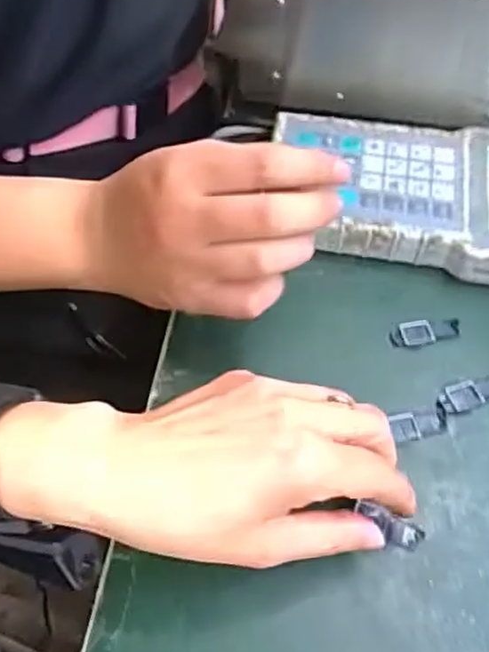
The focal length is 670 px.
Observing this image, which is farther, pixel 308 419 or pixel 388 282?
pixel 388 282

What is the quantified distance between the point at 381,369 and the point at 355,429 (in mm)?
98

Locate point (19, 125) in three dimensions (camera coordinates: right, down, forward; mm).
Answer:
(-165, -147, 479)

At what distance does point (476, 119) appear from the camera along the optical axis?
45.3cm

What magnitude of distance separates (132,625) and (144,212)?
0.652 feet

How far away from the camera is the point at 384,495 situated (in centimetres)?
29.6

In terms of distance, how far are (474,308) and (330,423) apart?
6.54 inches

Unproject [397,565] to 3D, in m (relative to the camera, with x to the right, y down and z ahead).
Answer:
(0.072, 0.114, 0.331)

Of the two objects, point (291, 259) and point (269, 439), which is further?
point (291, 259)

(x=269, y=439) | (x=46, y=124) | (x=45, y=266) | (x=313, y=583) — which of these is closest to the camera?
(x=269, y=439)

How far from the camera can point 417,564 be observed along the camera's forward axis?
33.2 centimetres

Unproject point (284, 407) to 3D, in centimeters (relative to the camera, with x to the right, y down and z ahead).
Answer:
(1.6, 3.3, 27.9)

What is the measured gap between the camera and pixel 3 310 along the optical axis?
1.887 ft

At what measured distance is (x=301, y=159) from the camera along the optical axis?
330 millimetres

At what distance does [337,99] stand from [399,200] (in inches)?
3.78

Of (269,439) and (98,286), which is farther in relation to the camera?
(98,286)

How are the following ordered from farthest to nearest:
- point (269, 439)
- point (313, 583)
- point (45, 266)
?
point (45, 266) → point (313, 583) → point (269, 439)

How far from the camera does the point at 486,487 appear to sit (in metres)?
0.35

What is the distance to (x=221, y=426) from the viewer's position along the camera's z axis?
277mm

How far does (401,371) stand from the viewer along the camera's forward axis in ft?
1.26

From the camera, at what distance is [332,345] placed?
39.2cm

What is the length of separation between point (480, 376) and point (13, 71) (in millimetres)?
356

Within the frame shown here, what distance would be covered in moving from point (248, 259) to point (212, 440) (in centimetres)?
9.6
